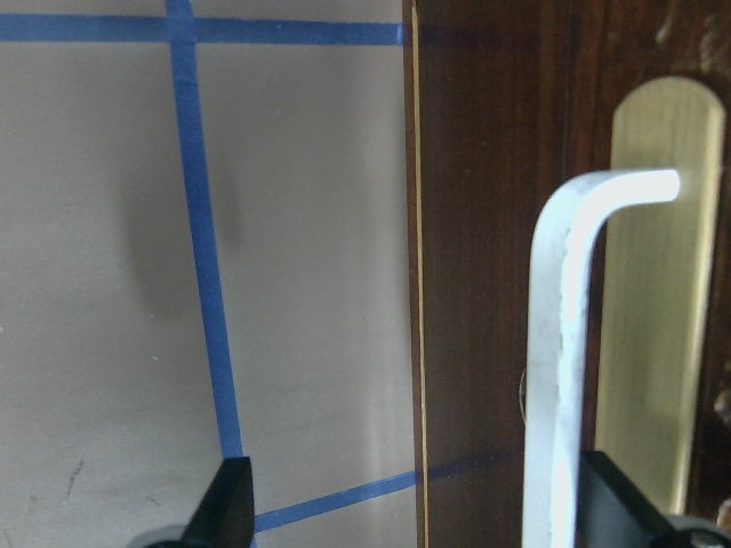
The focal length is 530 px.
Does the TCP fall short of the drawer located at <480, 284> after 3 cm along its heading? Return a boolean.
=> true
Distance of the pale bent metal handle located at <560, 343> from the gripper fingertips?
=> My estimate: 6.2 cm.
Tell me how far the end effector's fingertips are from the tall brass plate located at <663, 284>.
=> About 8.7 cm straight-line.
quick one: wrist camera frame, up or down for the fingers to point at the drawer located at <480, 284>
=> Move up in the image.
